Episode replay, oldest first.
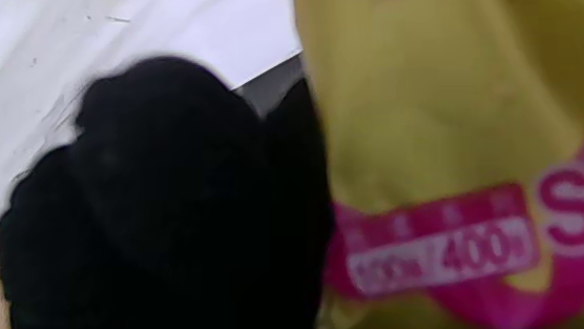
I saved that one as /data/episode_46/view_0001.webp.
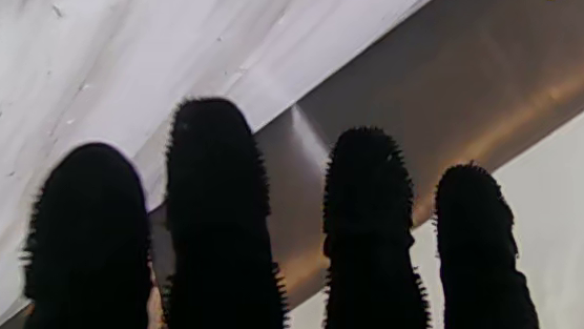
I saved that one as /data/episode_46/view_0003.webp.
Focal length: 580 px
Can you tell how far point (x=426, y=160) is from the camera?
576 mm.
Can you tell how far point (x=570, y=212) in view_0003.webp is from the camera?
544 mm.
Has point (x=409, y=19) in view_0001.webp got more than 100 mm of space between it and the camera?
No.
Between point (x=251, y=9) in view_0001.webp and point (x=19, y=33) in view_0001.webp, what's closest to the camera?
Point (x=19, y=33) in view_0001.webp.
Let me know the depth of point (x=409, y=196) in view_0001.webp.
61 mm.
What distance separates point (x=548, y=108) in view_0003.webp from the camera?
554 mm.
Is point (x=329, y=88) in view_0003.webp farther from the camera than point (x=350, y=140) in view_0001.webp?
Yes.
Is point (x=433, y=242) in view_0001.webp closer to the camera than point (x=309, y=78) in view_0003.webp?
Yes.
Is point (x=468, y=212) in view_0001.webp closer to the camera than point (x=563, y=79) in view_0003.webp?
Yes.
